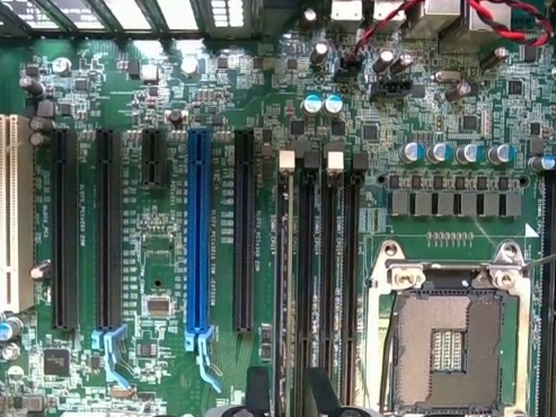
Q: Please tell me the depth of the ram located at column 284, row 276 as seen from the camera. Give it in cm. Answer in JSON.
A: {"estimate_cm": 20.5}
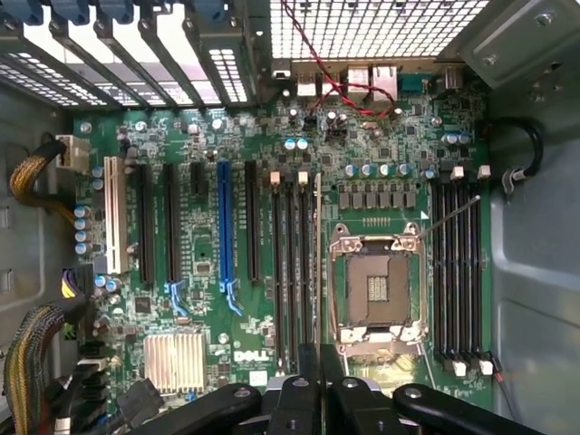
Q: Please tell me the depth of the square silver processor socket located at column 380, row 288 as seen from the camera. Give it in cm. Answer in JSON.
A: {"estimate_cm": 27.8}
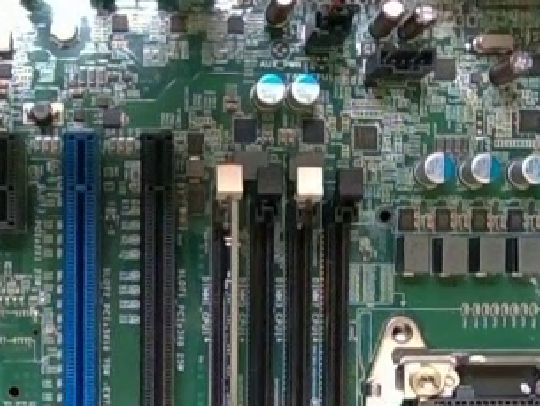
Q: Please tell me the depth of the ram located at column 227, row 378 as seen from the camera. Give it in cm. Answer in JSON.
A: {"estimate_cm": 18.8}
